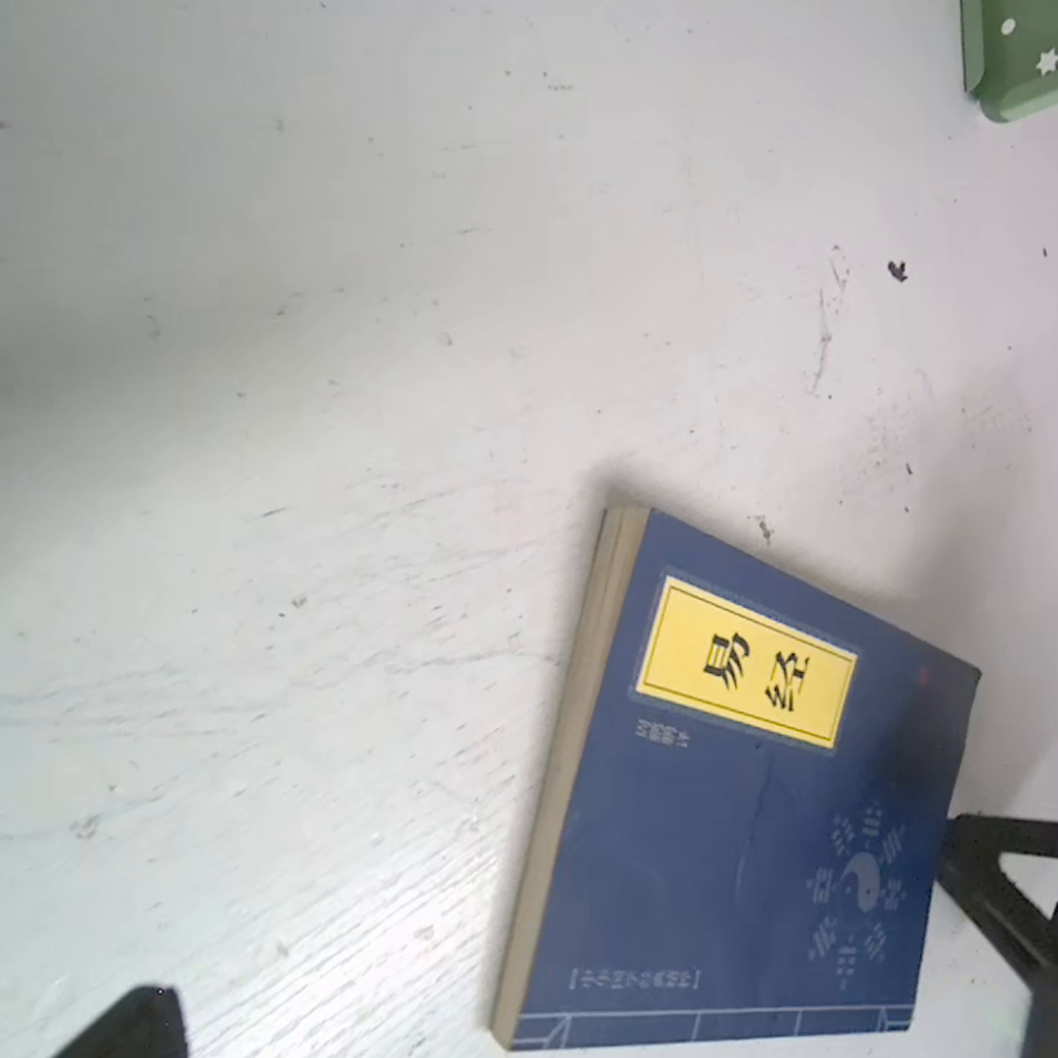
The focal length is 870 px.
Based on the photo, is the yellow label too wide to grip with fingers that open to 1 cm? Yes
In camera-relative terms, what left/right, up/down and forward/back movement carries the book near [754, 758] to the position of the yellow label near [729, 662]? Left 0.9 cm, up 2.8 cm, back 0.6 cm
